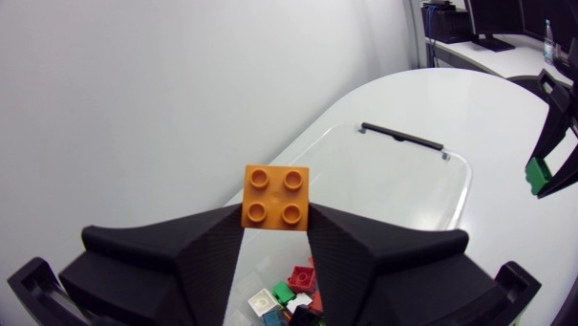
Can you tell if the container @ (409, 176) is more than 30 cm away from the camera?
no
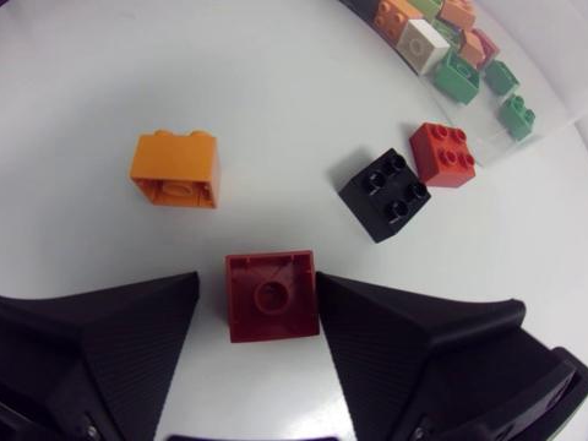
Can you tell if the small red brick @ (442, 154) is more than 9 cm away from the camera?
yes
